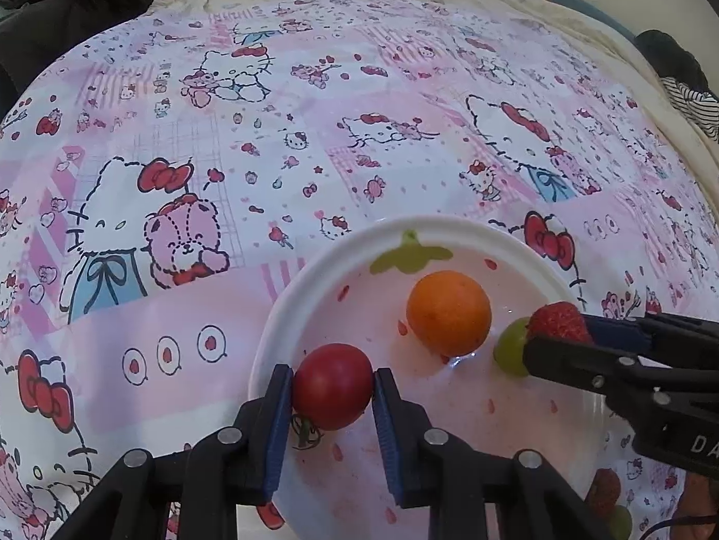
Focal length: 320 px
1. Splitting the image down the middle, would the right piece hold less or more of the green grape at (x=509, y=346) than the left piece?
more
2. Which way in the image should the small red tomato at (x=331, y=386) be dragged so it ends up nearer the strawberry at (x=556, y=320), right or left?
right
